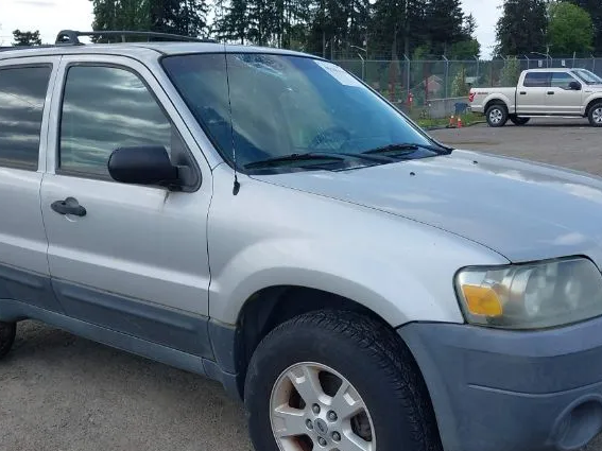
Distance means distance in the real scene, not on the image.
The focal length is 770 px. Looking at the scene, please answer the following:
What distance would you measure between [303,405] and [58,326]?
5.76 ft

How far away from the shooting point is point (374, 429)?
270 cm

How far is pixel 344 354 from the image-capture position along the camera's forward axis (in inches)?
107

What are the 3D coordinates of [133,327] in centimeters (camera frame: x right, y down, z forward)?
(-80, 49, 366)

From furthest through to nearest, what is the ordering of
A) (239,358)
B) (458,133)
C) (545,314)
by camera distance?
1. (458,133)
2. (239,358)
3. (545,314)

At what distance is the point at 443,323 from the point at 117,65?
2.14m

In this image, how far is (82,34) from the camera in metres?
4.52

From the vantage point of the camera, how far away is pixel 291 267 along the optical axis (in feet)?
9.42

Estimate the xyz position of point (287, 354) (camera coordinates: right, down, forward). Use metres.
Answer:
(-0.05, 0.49, 2.91)

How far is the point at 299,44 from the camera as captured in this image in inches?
2938

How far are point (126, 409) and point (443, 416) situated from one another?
2121 millimetres

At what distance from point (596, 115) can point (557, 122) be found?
331 centimetres

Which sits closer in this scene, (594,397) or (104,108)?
(594,397)

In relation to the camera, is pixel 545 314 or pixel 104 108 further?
pixel 104 108

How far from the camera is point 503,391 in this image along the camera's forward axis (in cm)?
247

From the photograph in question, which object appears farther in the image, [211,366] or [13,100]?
[13,100]

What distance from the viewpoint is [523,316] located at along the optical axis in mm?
2520

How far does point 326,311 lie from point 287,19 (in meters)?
71.8

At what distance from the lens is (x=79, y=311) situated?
3942mm

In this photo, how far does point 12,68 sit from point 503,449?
3.39 meters

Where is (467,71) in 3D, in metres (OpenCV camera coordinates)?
(7.15, -6.58, 33.45)

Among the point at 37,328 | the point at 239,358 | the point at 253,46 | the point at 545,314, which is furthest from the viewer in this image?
the point at 37,328

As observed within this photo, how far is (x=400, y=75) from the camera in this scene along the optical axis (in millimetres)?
29246
